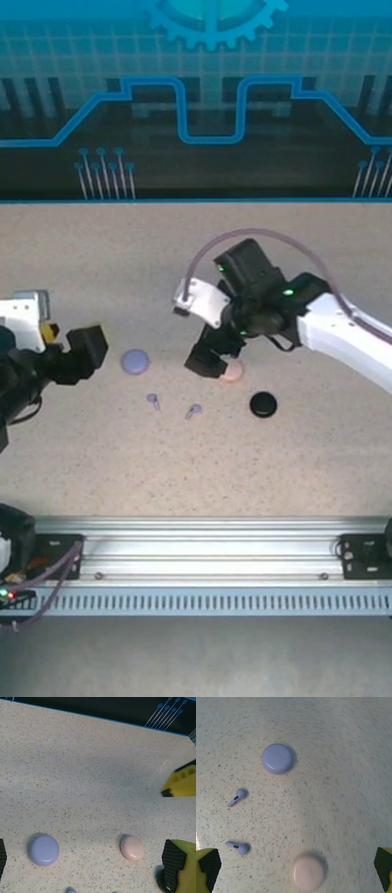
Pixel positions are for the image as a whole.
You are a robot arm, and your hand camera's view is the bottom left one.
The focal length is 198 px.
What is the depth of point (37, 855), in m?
0.309
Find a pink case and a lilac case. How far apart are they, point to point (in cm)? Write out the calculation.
Pink case: at (132, 848), depth ≈ 38.2 cm
Lilac case: at (42, 849), depth ≈ 31.8 cm
Offset in the image plane ≈ 16.2 cm
Depth offset = 38.2 − 31.8 = 6.4 cm
Distance = √(offset in the image plane² + depth offset²) = √(16.2² + 6.4²) = 17.4 cm
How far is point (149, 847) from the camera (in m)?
0.422
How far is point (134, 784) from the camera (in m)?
0.530
